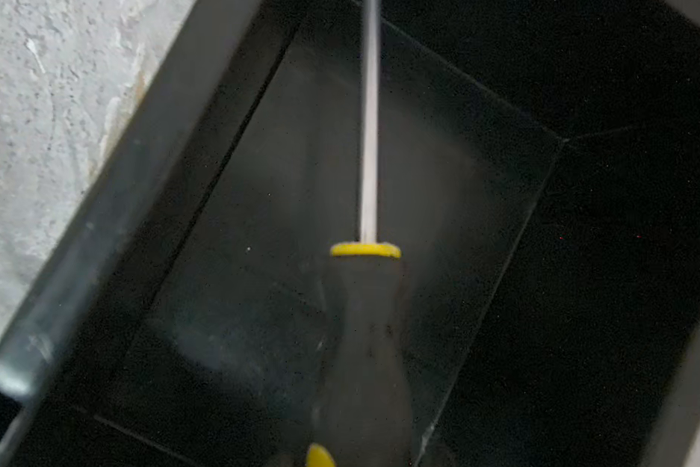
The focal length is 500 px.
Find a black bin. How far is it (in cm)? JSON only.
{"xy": [155, 338], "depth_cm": 15.3}
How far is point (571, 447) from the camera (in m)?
0.119
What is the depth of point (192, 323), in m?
0.155
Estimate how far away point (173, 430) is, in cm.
15.3
